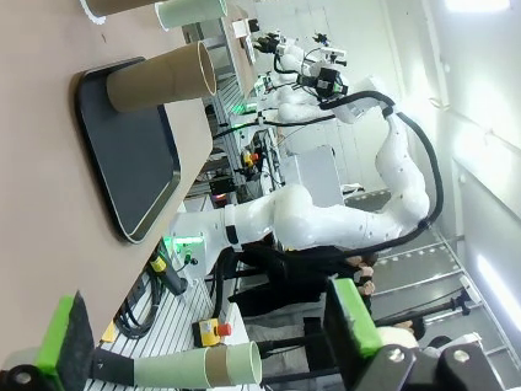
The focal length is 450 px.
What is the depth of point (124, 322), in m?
0.818
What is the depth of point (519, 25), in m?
2.522
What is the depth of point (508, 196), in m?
3.107
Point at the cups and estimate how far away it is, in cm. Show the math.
Position in the image: (161, 78)
Edge pixels: (153, 58), (166, 102)
Size in the image = sqrt((166 - 153)^2 + (102 - 58)^2) = 46 px
Actual size ≈ 6.8 cm
Depth = focal length * actual size / size in the image = 450 * 6.8 / 46 = 66.5 cm
